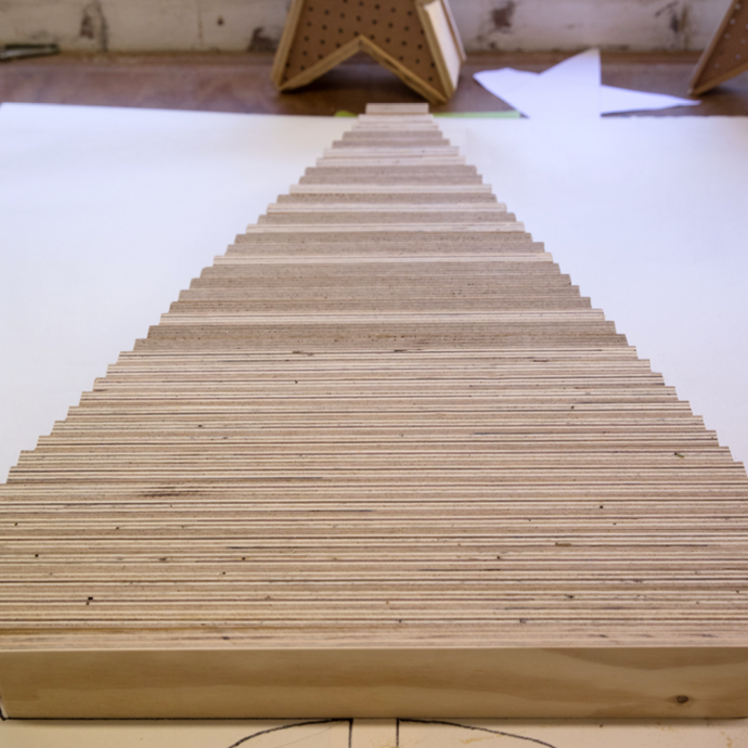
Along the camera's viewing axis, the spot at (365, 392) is 79cm out.
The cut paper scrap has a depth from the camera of 123cm.
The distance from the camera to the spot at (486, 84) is 126cm.
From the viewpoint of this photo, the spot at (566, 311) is 84cm away.
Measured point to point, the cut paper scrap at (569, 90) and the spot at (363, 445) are 63cm apart.
